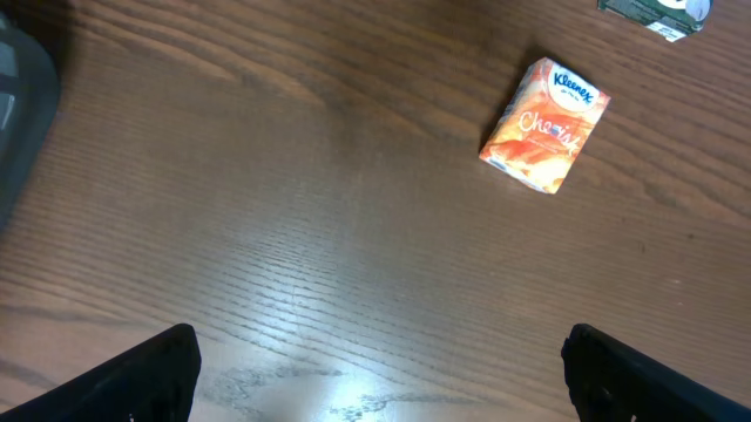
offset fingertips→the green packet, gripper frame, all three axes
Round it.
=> Approximately 20 cm to the right, 8 cm up and 21 cm forward.
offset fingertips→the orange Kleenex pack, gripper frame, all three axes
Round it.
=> Approximately 11 cm to the right, 3 cm up and 17 cm forward.
